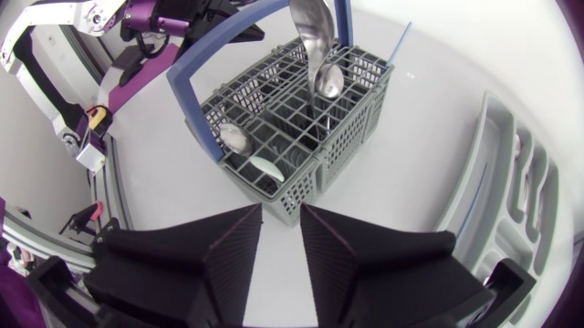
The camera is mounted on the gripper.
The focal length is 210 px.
How much distance separates the camera from the spot at [119, 150]?
A. 284 millimeters
B. 571 millimeters
C. 403 millimeters
D. 810 millimeters
C
Find the depth of the spot at [412, 225].
A. 564 millimeters
B. 221 millimeters
C. 353 millimeters
B
Please identify which of the spot at [333, 187] and the spot at [200, 87] is nearest the camera.
A. the spot at [200, 87]
B. the spot at [333, 187]
B
Measure how far the spot at [326, 101] and the spot at [235, 248] are from each other.
A. 275 millimeters
B. 163 millimeters
B
If I'm looking through this camera, how far away is the spot at [326, 101]?
A. 193 millimeters
B. 342 millimeters
A
The spot at [145, 188] is how far from the camera?
A. 638 millimeters
B. 326 millimeters
B
Check: the spot at [235, 248] nearer than 130 millimeters to camera?
A. No
B. Yes
B
